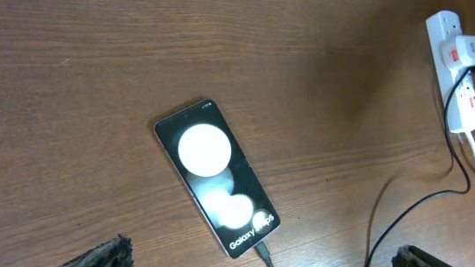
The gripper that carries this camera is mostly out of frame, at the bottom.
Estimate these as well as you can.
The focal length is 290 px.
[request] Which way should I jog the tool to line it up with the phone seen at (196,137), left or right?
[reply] left
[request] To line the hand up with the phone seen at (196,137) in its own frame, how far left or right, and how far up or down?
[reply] 76 mm left / 40 mm down
